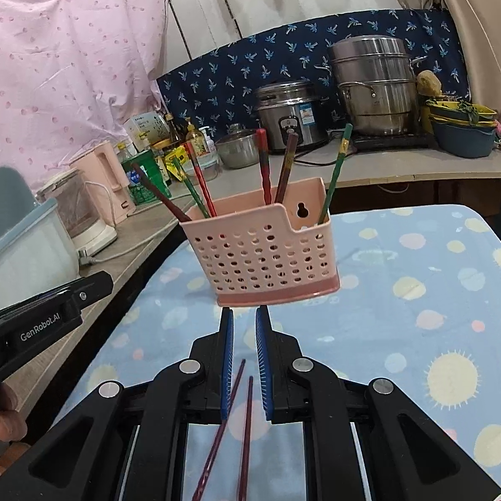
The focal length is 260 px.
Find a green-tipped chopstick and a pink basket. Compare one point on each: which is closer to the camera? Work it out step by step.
Green-tipped chopstick: pixel (349, 128), depth ≈ 27.2 cm
Pink basket: pixel (256, 252), depth ≈ 32.4 cm
Comparison: 27.2 < 32.4
Closer to the camera: green-tipped chopstick
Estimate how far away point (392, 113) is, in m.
0.601
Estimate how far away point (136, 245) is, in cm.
52.0
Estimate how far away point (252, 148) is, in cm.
86.3
